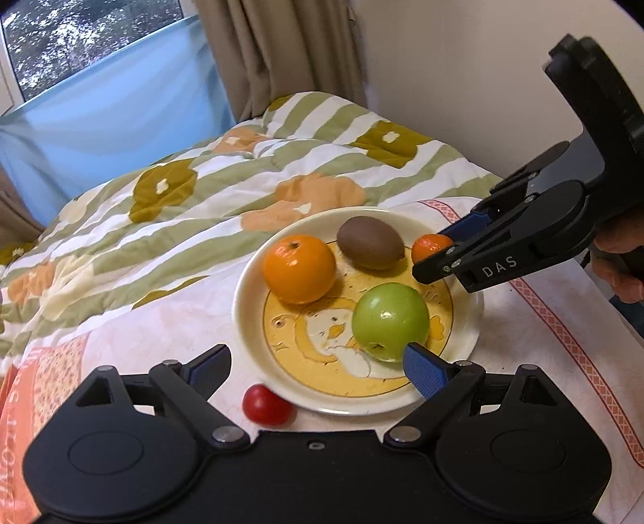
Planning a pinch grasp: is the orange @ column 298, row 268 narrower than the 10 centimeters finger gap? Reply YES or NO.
YES.
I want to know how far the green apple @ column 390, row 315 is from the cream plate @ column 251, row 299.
Straight line: 12.2 centimeters.
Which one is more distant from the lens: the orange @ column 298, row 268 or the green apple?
The orange is more distant.
